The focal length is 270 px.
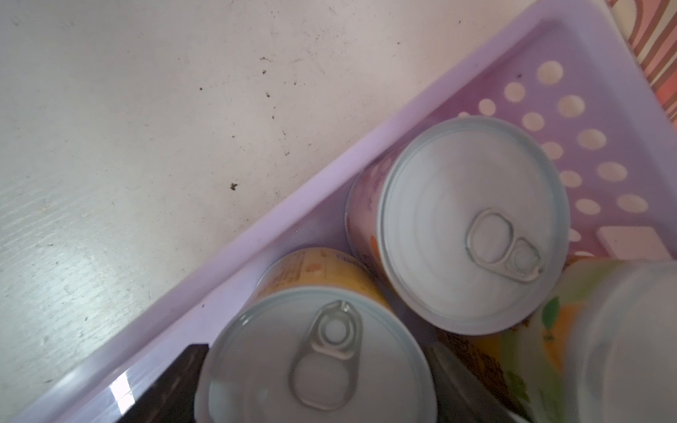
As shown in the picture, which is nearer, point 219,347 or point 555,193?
point 219,347

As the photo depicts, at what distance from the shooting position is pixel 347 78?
164 millimetres

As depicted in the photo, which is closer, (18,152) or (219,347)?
(219,347)

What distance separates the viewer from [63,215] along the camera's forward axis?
0.421ft

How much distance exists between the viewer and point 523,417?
0.107 meters

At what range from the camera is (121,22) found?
0.449 ft

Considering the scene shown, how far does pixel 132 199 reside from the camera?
136 mm

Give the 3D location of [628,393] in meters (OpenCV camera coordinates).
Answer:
(0.088, 0.051, 0.089)

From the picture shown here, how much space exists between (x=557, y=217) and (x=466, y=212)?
35mm

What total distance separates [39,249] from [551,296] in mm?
225

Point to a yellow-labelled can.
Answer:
[316,376]

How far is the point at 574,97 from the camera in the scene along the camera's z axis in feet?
0.369

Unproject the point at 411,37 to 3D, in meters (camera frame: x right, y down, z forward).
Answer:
(0.046, -0.103, 0.174)

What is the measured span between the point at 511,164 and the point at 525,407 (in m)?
0.083

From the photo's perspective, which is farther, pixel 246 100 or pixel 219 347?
pixel 246 100

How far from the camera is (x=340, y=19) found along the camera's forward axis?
164mm

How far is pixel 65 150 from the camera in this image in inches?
5.09

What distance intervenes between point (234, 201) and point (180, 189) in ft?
0.093
